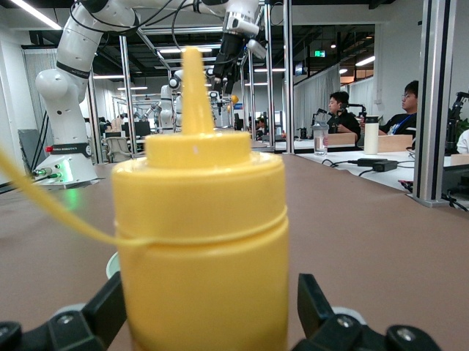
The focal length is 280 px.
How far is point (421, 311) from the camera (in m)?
0.258
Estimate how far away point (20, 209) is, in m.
0.699
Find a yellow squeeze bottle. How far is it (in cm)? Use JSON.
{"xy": [206, 289], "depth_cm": 8.6}
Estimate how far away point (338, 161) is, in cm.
137.4
